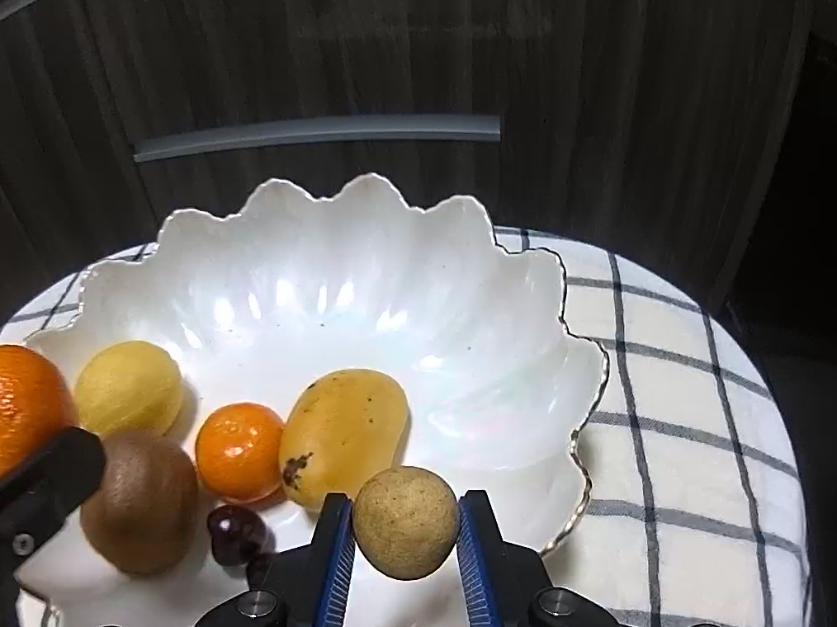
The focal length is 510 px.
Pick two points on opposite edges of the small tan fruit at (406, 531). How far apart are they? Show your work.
Real size ≈ 2.7 cm
Opposite edges: (406, 466), (406, 581)
Apparent size = 581 - 466 = 115 px
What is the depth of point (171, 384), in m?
0.24
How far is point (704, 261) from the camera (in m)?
0.73
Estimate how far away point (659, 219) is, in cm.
69.2
